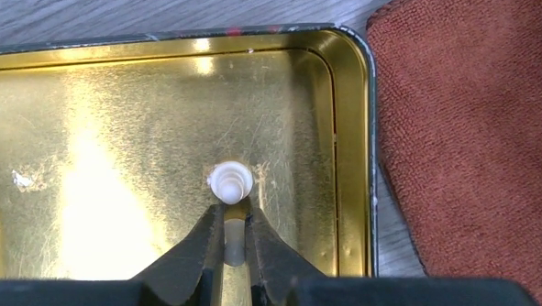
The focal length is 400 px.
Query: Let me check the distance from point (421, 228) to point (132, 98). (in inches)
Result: approx. 4 inches
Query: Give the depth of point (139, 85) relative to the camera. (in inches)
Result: approx. 6 inches
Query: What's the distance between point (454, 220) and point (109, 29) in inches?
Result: approx. 6 inches
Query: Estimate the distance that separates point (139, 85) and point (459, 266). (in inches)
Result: approx. 5 inches
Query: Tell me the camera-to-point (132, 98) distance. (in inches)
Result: approx. 6 inches
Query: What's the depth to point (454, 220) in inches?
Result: approx. 5 inches
